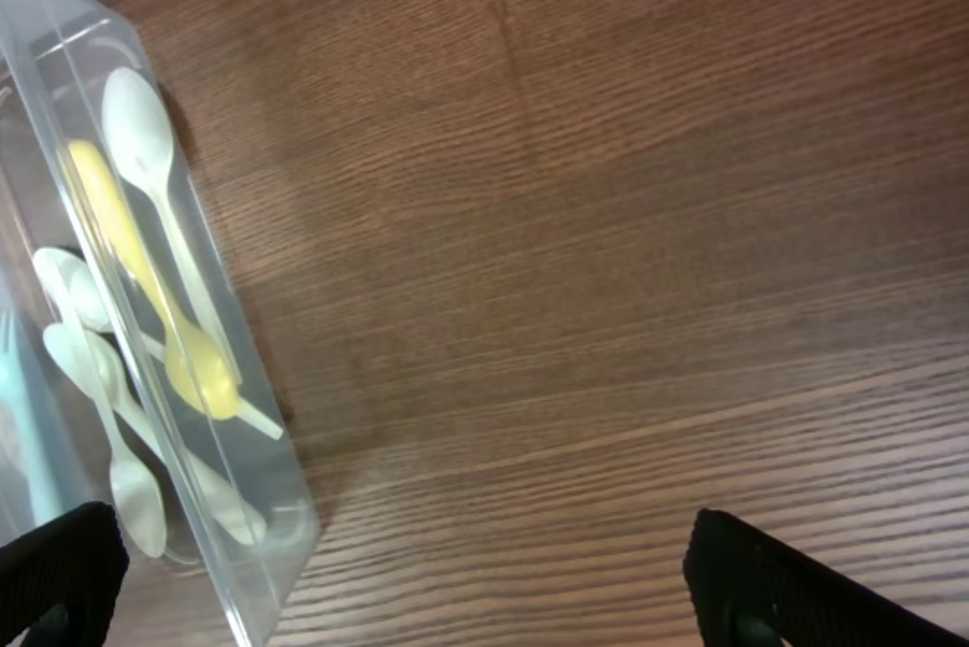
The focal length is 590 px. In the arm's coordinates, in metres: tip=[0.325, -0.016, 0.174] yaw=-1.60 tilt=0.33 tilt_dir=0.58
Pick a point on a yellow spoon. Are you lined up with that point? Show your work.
Yellow spoon: pixel (218, 400)
Where the gripper would land: (480, 332)
Gap right in the picture: about -0.129 m
Gap up in the picture: about -0.039 m
Picture right, in the arm's axes = (cos(yaw), sin(yaw)) = (cos(-1.60), sin(-1.60)) = (-0.029, -1.000)
Picture up, in the arm's axes = (-sin(yaw), cos(yaw)) = (1.000, -0.029)
Move = gap right * picture right + gap up * picture up = -0.129 * (-0.029, -1.000) + (-0.039) * (1.000, -0.029) = (-0.035, 0.130) m
Goal = tip + move = (0.325, -0.016) + (-0.035, 0.130) = (0.290, 0.114) m
Distance to move = sqrt((-0.035)^2 + 0.130^2) = 0.135 m
Lined up (within 0.02 m)? 0.135 >= 0.02, so no
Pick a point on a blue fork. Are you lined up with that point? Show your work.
Blue fork: pixel (6, 382)
Where the gripper would land: (480, 332)
Gap right in the picture: about -0.274 m
Gap up in the picture: about -0.044 m
Picture right, in the arm's axes = (cos(yaw), sin(yaw)) = (cos(-1.60), sin(-1.60)) = (-0.029, -1.000)
Picture up, in the arm's axes = (-sin(yaw), cos(yaw)) = (1.000, -0.029)
Move = gap right * picture right + gap up * picture up = -0.274 * (-0.029, -1.000) + (-0.044) * (1.000, -0.029) = (-0.036, 0.275) m
Goal = tip + move = (0.325, -0.016) + (-0.036, 0.275) = (0.289, 0.259) m
Distance to move = sqrt((-0.036)^2 + 0.275^2) = 0.277 m
Lined up (within 0.02 m)? 0.277 >= 0.02, so no
